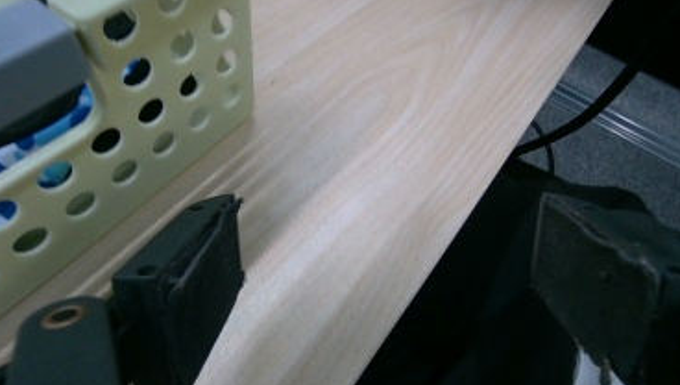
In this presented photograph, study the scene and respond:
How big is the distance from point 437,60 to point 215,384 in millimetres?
175

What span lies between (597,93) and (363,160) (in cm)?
130.8

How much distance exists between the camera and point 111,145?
0.119 metres

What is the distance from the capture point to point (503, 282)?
0.890 feet

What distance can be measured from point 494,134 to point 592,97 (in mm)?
1229

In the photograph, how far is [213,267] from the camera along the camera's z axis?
8.1cm

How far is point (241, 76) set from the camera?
14.6cm

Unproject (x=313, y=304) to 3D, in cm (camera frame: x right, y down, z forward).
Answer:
(-0.9, 3.7, 13.4)

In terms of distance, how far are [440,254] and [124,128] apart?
4.40 inches

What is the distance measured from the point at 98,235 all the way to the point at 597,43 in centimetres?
146.0

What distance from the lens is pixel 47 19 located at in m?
0.073

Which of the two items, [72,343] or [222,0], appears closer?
[72,343]

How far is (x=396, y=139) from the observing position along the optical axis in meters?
0.175

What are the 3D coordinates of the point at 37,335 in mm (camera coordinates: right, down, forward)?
(-42, 20, 57)

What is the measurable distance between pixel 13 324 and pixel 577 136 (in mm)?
1238

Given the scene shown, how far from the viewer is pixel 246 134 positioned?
0.168 meters

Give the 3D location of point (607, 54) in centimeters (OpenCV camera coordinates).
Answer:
(84.6, -43.6, 122.4)

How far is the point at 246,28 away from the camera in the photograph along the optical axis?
131 millimetres

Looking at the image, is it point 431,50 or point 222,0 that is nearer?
point 222,0

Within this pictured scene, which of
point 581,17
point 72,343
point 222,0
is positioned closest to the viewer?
point 72,343

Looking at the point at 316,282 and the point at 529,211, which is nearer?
the point at 316,282

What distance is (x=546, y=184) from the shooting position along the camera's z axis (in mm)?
313

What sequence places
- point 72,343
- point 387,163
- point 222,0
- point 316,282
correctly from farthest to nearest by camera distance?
point 387,163 → point 316,282 → point 222,0 → point 72,343
